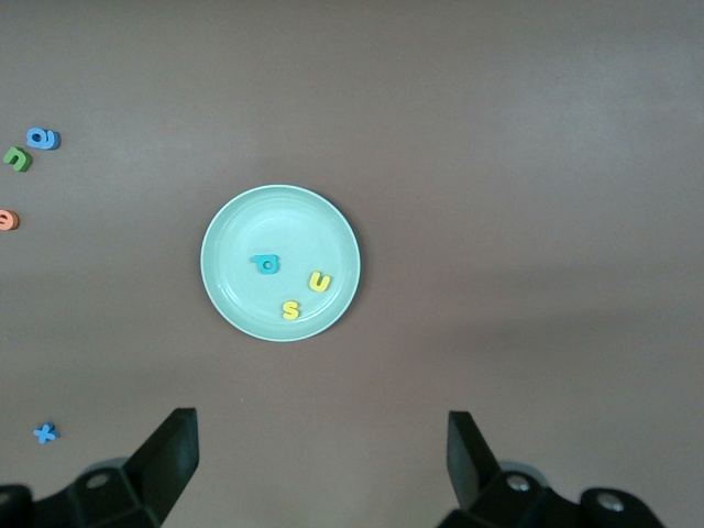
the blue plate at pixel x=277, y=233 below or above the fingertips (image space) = above
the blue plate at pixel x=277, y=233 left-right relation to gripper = left
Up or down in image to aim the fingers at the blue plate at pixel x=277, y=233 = up
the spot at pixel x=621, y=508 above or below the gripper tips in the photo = below
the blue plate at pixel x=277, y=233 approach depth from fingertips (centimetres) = 39.3
